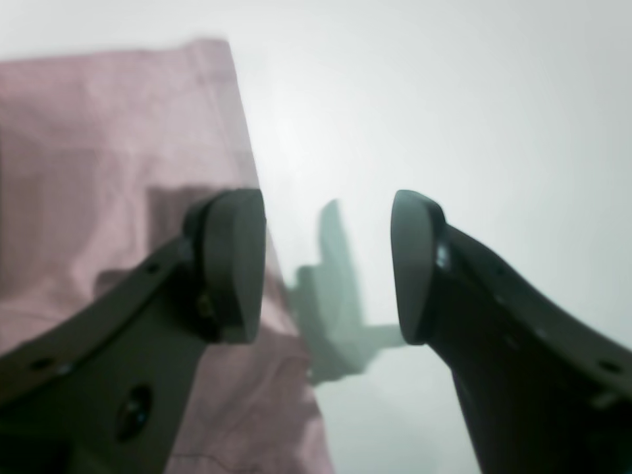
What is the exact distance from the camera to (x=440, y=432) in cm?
20.4

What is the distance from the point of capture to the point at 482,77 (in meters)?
0.17

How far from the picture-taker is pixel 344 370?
184 millimetres

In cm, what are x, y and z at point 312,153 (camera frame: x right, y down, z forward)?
(-0.1, -3.7, 16.0)

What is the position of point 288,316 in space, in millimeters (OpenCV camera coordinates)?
(-13, 37, 172)

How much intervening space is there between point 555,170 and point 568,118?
29 mm

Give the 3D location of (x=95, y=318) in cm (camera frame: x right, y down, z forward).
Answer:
(-3.9, 1.5, 6.7)

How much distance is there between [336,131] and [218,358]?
0.379 ft

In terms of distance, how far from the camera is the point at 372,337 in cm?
18.4

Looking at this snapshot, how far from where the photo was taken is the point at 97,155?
14.4 cm

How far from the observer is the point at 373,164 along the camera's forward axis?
16.6 cm

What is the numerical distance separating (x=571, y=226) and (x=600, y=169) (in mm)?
36

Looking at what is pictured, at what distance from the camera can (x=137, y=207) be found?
15.0cm

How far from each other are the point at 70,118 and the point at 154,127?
28mm

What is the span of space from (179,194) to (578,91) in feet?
0.68

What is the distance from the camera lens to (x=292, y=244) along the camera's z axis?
165mm

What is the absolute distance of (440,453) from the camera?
0.21m

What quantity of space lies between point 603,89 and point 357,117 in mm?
145
